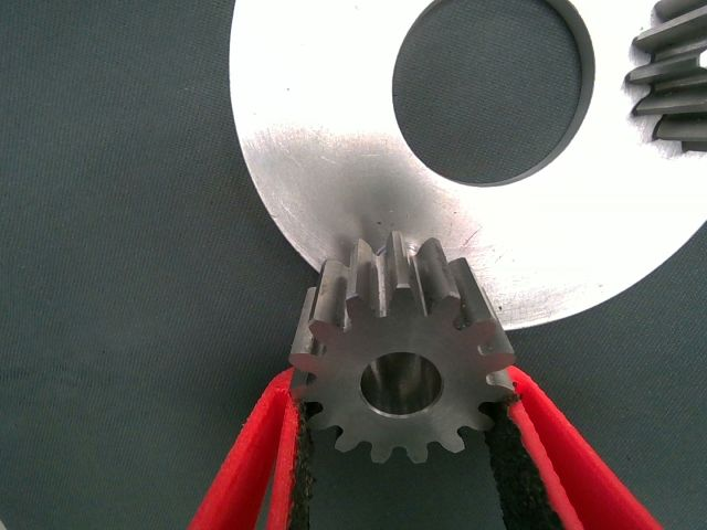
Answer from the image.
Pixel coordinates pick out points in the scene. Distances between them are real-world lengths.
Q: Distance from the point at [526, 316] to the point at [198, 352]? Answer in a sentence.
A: It's about 108 millimetres.
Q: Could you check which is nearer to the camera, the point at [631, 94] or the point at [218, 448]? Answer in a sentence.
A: The point at [631, 94] sits closer.
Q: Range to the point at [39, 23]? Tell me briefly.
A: Roughly 119 millimetres from the viewpoint.
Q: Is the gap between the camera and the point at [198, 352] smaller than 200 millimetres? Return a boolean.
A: True
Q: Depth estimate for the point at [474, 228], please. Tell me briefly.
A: Approximately 120 millimetres.
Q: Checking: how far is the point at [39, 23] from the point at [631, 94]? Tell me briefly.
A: Straight line: 161 millimetres.
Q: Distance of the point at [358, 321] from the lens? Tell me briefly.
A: Depth: 74 millimetres.
